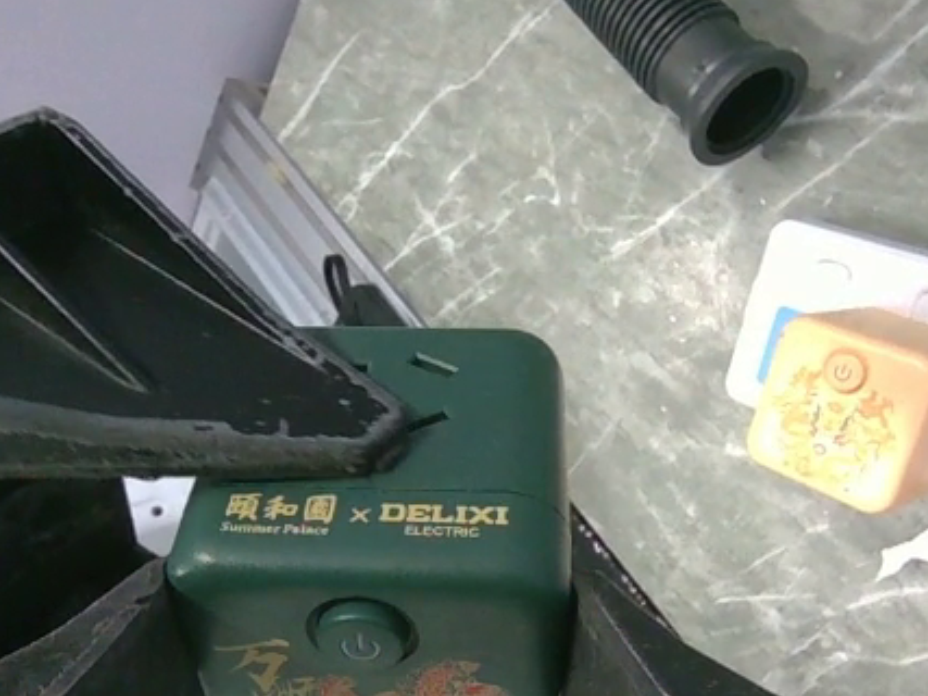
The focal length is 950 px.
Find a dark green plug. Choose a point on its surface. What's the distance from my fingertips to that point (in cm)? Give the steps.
Where the fingertips would meet: pixel (386, 579), depth ≈ 14.9 cm
Dark green plug: pixel (377, 586), depth ≈ 12.5 cm
Forward = object depth - fingertip depth = 12.5 - 14.9 = -2.4 cm
Right of the fingertips ≈ 0.0 cm
Down from the fingertips ≈ -0.2 cm
Straight-line distance = √(forward² + right² + down²) = √((-2.4)² + 0.0² + (-0.2)²) = 2.4 cm
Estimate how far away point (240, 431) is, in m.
0.132
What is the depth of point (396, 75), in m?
0.570
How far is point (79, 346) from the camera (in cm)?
13.8
